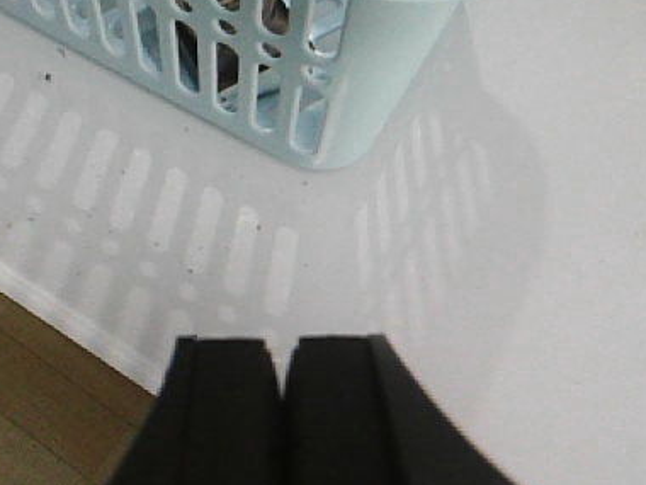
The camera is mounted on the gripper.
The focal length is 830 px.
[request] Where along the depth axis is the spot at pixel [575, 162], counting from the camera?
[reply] 16.3 inches
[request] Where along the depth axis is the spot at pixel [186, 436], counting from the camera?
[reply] 3.6 inches
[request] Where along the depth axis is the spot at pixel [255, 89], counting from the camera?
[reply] 13.3 inches
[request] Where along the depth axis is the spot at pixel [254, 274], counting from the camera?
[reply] 14.4 inches
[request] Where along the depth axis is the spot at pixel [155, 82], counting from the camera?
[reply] 14.8 inches
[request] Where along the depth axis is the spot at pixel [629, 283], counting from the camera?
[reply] 15.4 inches
